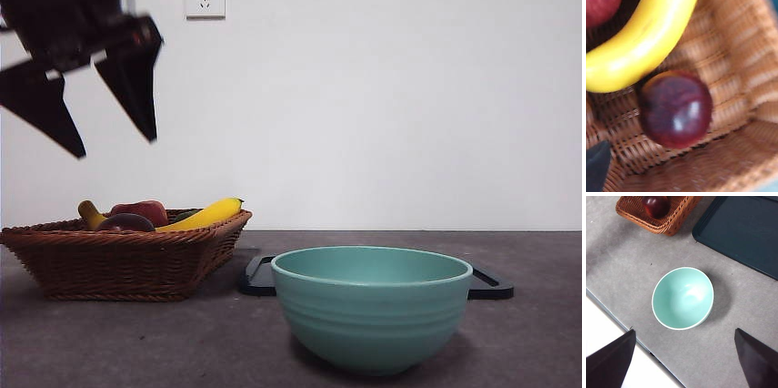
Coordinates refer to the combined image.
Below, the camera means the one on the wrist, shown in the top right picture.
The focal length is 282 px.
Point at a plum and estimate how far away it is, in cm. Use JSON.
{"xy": [674, 108], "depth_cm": 19.7}
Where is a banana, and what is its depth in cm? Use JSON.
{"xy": [645, 22], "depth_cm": 22.0}
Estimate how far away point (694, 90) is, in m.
0.202
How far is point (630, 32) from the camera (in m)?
0.219
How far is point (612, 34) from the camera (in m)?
0.257
